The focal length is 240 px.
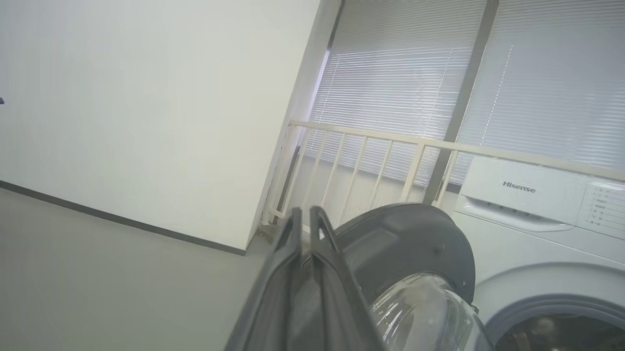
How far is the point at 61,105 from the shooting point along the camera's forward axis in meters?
1.392

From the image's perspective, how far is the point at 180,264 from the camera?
139.1 cm

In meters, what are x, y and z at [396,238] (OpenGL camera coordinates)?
(0.094, -0.057, -0.263)

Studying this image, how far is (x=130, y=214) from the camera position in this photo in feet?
5.238

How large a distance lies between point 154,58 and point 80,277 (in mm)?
1295

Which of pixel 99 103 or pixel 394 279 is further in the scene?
pixel 99 103

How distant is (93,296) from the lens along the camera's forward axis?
0.891 meters

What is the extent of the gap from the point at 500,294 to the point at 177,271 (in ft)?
4.623

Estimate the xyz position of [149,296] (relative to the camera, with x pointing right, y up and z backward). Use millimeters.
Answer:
(-703, -478, -1017)

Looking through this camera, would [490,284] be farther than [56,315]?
No

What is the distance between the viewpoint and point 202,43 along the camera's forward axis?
150.6 cm

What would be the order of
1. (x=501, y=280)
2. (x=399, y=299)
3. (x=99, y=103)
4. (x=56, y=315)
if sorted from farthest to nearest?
(x=99, y=103)
(x=56, y=315)
(x=501, y=280)
(x=399, y=299)

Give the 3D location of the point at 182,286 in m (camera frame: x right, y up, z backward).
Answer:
(-0.641, -0.499, -1.178)

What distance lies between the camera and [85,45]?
1.361 meters

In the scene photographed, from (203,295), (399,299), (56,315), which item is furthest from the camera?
(203,295)

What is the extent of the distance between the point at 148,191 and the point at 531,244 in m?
1.918

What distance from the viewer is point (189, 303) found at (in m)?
1.073

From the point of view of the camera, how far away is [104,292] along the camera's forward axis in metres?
0.933

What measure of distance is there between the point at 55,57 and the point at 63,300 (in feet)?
4.768

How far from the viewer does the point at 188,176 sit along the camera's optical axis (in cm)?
164.2

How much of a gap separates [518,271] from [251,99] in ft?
5.393

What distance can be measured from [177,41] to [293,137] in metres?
0.986
